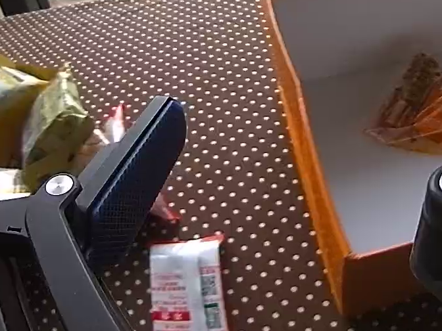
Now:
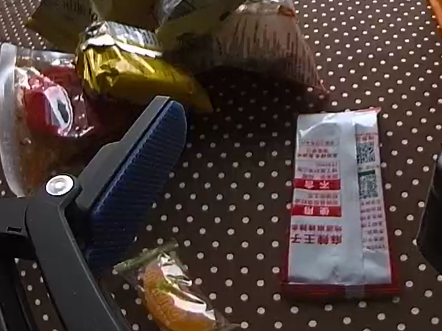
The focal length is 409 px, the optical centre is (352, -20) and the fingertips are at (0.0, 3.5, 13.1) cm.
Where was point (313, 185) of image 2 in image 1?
[168, 316]
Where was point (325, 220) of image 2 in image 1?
out of view
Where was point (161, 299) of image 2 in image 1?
out of view
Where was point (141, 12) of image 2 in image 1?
[10, 143]
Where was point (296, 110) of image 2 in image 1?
[151, 239]
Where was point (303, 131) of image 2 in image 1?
[156, 263]
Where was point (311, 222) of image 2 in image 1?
out of view
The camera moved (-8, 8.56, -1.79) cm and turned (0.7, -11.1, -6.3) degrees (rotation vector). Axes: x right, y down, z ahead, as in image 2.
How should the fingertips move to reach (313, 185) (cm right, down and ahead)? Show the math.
Same point in image 1: (168, 316)
Lens distortion: too large to triangulate
Depth by eye ≈ 20.4 cm
Right of the camera ≈ -2.1 cm
Down from the camera ≈ 11.3 cm
Offset = (right, down, depth) − fingertips = (-2.1, 11.3, 20.4) − (0.0, 3.5, 13.1) = (-2.1, 7.8, 7.3) cm
Between the fingers? no
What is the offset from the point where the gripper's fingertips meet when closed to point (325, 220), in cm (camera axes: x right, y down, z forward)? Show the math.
Same point in image 1: out of view, so can't triangulate
Depth by eye ≈ 18.5 cm
Right of the camera ≈ -1.4 cm
Down from the camera ≈ 12.4 cm
Offset = (right, down, depth) − fingertips = (-1.4, 12.4, 18.5) − (0.0, 3.5, 13.1) = (-1.4, 8.9, 5.4) cm
Between the fingers? no
